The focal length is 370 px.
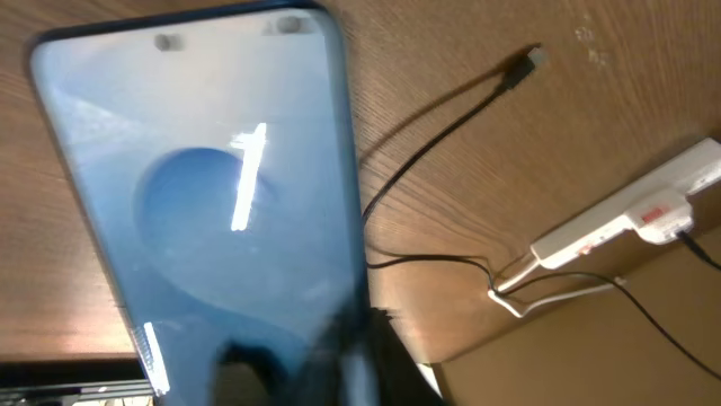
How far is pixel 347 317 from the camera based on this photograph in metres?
0.09

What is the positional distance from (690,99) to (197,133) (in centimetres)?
37.5

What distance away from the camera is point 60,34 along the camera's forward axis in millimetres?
140

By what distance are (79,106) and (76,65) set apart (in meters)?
0.02

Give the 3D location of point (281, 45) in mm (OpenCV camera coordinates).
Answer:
(-35, -70, 161)

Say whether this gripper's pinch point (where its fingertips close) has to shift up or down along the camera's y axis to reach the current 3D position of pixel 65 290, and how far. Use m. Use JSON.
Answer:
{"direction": "down", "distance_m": 0.029}

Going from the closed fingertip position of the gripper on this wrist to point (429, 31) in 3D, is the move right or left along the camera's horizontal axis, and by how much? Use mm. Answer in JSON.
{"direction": "right", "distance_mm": 36}

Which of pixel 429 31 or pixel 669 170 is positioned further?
pixel 669 170

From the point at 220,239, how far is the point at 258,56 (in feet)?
0.28

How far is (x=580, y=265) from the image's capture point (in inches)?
22.48

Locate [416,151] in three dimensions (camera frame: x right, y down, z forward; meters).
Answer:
(0.038, -0.036, 0.253)

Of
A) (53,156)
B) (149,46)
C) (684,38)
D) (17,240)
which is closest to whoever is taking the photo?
(149,46)

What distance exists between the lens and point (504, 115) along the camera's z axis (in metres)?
0.25

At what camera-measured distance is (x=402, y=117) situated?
0.23 m

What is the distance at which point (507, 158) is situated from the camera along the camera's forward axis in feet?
0.95

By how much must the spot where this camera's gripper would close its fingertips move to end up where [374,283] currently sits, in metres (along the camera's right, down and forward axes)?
(0.016, 0.054, 0.308)

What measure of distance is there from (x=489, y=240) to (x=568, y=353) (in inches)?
20.02

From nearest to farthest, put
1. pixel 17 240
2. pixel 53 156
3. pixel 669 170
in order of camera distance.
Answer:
1. pixel 53 156
2. pixel 17 240
3. pixel 669 170

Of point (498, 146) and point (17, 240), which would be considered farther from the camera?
point (498, 146)

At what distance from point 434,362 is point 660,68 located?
75.8 cm

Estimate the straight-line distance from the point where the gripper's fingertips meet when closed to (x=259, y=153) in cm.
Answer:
9.9

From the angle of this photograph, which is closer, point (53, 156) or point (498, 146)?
point (53, 156)

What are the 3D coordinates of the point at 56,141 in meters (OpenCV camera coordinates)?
(-0.144, -0.029, 0.171)

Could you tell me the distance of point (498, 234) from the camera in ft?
1.29

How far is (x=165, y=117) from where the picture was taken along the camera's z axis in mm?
160

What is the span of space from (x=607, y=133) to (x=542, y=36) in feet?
0.47

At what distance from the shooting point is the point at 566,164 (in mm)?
321
